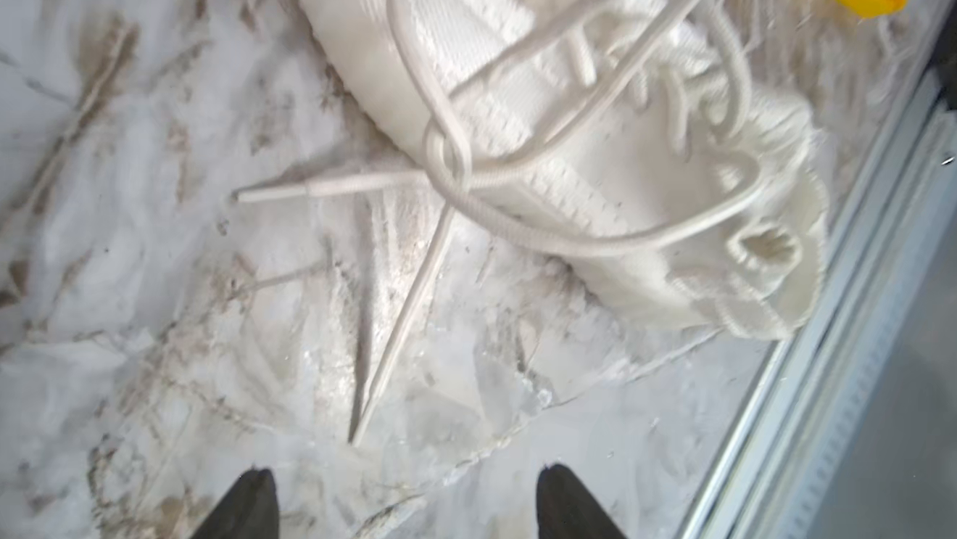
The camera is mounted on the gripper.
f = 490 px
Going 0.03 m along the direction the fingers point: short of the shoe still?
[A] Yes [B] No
[A] Yes
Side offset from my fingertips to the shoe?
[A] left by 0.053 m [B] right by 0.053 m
[B] right by 0.053 m
